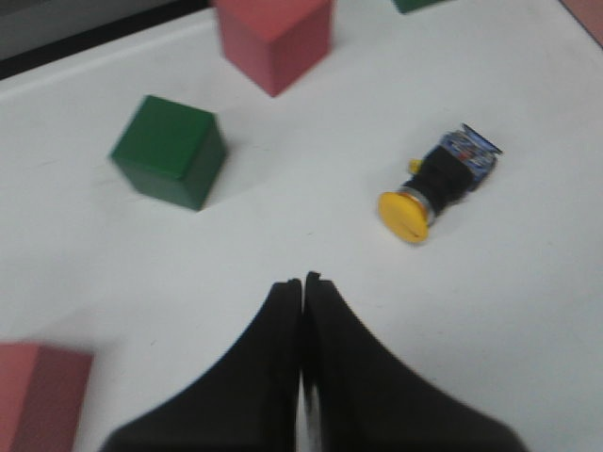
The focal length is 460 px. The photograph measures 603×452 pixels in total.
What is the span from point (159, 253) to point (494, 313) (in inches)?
8.46

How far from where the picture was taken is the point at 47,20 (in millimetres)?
352

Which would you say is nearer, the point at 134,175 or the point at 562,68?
the point at 134,175

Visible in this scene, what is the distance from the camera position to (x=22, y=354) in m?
0.231

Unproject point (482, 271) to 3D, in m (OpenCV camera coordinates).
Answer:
(0.114, 0.042, 0.293)

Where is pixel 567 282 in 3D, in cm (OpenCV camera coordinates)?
(16.4, 4.7, 28.7)

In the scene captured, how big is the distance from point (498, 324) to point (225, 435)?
26.2 cm

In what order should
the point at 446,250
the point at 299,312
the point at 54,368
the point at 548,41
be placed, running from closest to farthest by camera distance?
the point at 299,312 → the point at 54,368 → the point at 446,250 → the point at 548,41

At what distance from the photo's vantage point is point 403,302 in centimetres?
28.7

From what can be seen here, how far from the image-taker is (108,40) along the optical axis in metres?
0.382

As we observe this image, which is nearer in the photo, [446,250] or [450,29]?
[446,250]

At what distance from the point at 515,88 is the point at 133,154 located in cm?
27.9

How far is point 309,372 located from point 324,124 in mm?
268

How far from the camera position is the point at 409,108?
0.350 m

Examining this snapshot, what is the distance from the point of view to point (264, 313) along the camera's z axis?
0.319ft

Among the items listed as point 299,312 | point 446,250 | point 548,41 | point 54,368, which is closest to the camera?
point 299,312

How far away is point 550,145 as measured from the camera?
1.083 feet

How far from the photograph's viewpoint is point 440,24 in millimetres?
383

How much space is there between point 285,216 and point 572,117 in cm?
22.1

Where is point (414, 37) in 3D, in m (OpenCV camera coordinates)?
(0.091, -0.137, 0.379)

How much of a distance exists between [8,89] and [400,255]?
32.7cm

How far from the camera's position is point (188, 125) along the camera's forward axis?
11.25 inches

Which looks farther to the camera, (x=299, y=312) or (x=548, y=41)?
(x=548, y=41)
